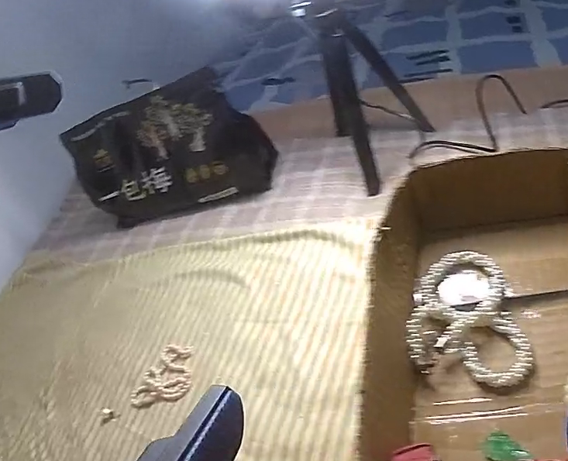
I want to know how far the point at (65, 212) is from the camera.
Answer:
73.5 cm.
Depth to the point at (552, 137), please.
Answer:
40.6 cm.
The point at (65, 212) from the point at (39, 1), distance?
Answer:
37.7 cm.
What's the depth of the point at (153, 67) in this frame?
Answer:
97.7 cm.
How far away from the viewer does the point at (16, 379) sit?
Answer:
47.1 cm.
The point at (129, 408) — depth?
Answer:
37.5 cm.
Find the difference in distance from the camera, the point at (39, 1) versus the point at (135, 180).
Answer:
14.4 cm.
